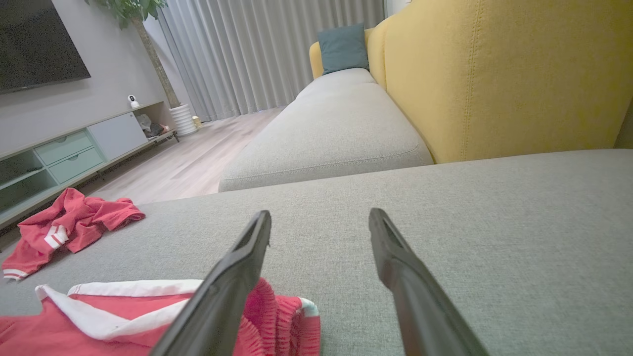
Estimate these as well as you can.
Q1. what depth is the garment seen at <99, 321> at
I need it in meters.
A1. It's about 0.202 meters away.

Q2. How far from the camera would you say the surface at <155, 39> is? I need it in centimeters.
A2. Looks like 313.4 centimeters.

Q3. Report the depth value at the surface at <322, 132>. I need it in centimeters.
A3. Around 67.9 centimeters.

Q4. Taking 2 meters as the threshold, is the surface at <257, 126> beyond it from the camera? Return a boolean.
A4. True

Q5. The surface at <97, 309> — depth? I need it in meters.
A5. Maybe 0.224 meters.

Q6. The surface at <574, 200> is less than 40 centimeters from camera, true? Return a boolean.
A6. True

